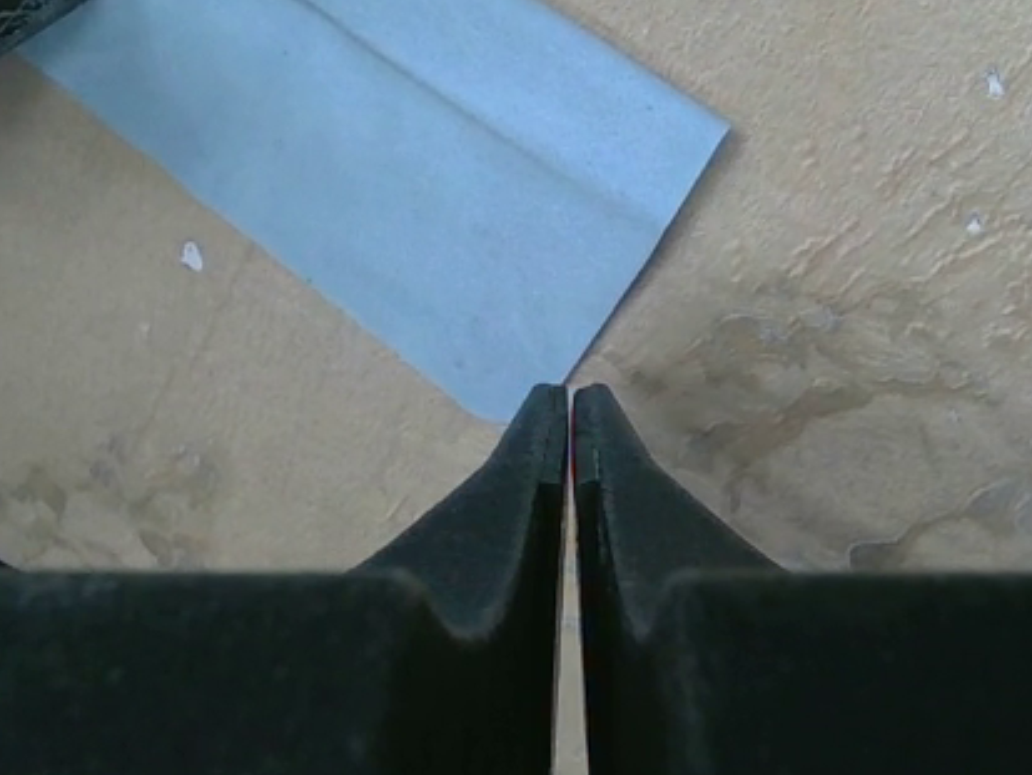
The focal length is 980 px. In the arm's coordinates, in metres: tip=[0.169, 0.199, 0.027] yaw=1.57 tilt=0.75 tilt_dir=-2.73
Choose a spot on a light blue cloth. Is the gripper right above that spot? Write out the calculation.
Light blue cloth: at (457, 163)
Where the gripper would land: (606, 374)
Error right in the picture: about -0.025 m
Error up in the picture: about 0.035 m
Picture right, in the arm's axes = (cos(yaw), sin(yaw)) = (cos(1.57), sin(1.57)) = (0.001, 1.000)
Picture up, in the arm's axes = (-sin(yaw), cos(yaw)) = (-1.000, 0.001)
Move = error right * picture right + error up * picture up = -0.025 * (0.001, 1.000) + 0.035 * (-1.000, 0.001) = (-0.035, -0.025) m
Goal = tip + move = (0.169, 0.199) + (-0.035, -0.025) = (0.134, 0.174) m
Distance to move = sqrt((-0.035)^2 + (-0.025)^2) = 0.043 m
Lined up (within 0.02 m)? 0.043 >= 0.02, so no
